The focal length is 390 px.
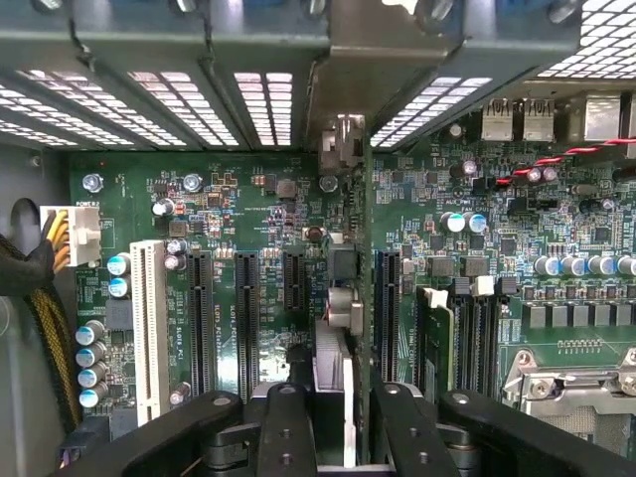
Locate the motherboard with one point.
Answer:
[556,200]

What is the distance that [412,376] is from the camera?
183 mm

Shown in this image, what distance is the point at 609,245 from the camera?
183 millimetres

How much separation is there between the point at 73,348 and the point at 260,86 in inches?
5.61

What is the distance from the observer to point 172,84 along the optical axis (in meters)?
0.083

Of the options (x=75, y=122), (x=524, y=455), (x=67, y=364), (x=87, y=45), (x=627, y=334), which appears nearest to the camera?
(x=87, y=45)

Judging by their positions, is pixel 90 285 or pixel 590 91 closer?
pixel 590 91

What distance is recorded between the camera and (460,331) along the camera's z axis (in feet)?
0.581

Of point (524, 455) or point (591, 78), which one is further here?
point (591, 78)

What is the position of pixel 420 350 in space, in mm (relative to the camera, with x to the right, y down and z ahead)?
(47, 48, 177)

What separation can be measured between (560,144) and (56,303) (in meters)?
0.215

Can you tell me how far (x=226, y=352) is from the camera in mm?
173

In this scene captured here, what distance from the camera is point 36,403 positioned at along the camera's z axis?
0.503 feet

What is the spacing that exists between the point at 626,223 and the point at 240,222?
0.589ft

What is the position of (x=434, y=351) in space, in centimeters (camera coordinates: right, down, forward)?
(4.9, 4.5, 16.3)

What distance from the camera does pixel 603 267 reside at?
17.5 centimetres

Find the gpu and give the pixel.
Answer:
[343, 328]

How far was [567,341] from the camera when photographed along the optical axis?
184 mm

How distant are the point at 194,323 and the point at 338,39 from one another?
13.8 cm
